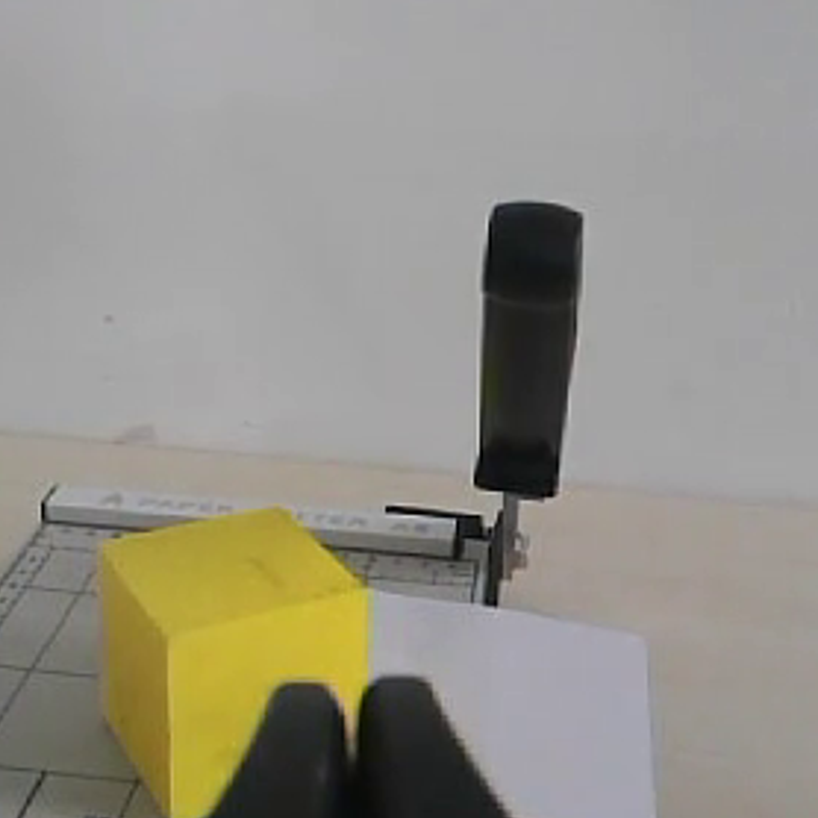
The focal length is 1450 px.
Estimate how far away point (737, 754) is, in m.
0.507
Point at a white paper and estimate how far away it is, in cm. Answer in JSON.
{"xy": [542, 698], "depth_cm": 46.5}
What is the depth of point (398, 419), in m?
0.712
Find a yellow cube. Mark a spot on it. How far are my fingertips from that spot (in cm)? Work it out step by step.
Where the fingertips would meet: pixel (351, 780), depth ~ 12.0 cm
Yellow cube: pixel (233, 604), depth ~ 40.2 cm
Ahead = object depth - fingertip depth = 40.2 - 12.0 = 28.2 cm
Right of the fingertips ~ -3.4 cm
Down from the fingertips ~ 2.6 cm
Distance = sqrt(ahead**2 + right**2 + down**2) = sqrt(28.2**2 + (-3.4)**2 + 2.6**2) = 28.5 cm
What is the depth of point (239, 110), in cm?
66.6
